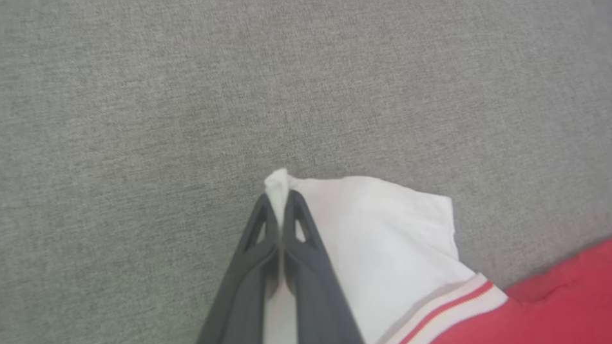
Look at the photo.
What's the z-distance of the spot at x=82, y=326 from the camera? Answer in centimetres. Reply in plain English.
The distance between the lens and the spot at x=82, y=326 is 12.4 centimetres.
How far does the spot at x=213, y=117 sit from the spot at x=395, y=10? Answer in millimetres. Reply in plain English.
The Euclidean distance from the spot at x=395, y=10 to the spot at x=213, y=117 measures 126 millimetres.
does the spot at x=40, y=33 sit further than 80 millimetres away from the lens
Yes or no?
yes
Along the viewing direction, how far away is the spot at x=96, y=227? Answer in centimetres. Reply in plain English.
The z-distance from the camera to the spot at x=96, y=227 is 13.1 centimetres.
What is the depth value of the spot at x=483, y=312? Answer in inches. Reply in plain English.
In this image, the depth of the spot at x=483, y=312 is roughly 6.5 inches.
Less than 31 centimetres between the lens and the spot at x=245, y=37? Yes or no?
yes
